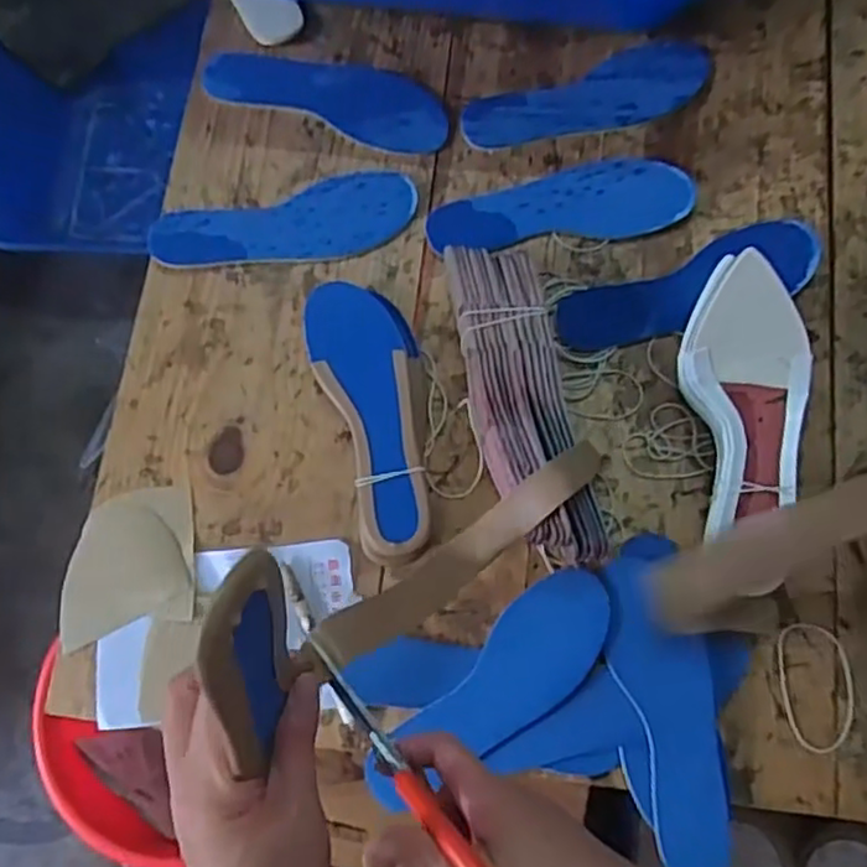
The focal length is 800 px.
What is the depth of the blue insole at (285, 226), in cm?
70.6
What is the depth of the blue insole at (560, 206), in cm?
70.3
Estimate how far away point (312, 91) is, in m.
0.738
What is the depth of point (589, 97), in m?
0.732
